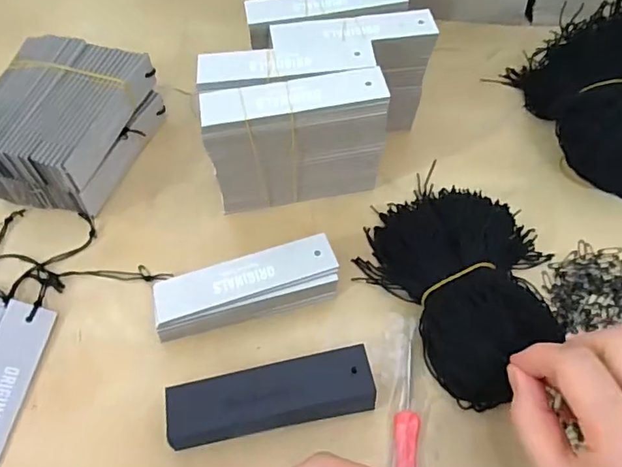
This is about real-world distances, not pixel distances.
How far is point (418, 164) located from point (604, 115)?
156mm

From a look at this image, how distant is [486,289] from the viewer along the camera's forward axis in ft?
1.08

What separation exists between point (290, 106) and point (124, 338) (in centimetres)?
20.0

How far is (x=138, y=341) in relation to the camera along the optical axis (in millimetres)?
362

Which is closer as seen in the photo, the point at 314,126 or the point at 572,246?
the point at 314,126

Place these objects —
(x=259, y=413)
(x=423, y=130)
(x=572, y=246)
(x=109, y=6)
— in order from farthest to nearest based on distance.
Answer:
(x=109, y=6) → (x=423, y=130) → (x=572, y=246) → (x=259, y=413)

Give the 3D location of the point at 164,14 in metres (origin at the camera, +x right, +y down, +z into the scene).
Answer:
(-0.171, -0.257, 0.600)

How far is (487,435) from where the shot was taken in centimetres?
31.9

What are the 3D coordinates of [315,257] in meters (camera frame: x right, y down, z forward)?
(0.003, 0.017, 0.366)

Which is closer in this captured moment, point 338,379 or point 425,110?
point 338,379

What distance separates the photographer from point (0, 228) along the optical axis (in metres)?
0.42

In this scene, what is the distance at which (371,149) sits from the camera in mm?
381

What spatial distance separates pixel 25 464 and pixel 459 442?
0.897ft

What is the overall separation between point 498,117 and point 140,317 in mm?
360

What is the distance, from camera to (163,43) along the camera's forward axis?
0.56 metres

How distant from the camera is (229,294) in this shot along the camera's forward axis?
0.35m

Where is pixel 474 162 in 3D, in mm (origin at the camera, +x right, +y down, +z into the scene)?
(142, -62, 444)

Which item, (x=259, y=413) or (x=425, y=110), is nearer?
(x=259, y=413)

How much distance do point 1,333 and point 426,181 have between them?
13.44 inches

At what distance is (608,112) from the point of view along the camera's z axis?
0.42m

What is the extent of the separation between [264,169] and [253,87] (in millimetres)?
60

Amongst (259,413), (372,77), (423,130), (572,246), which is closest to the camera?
(259,413)

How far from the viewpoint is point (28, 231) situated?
430 mm
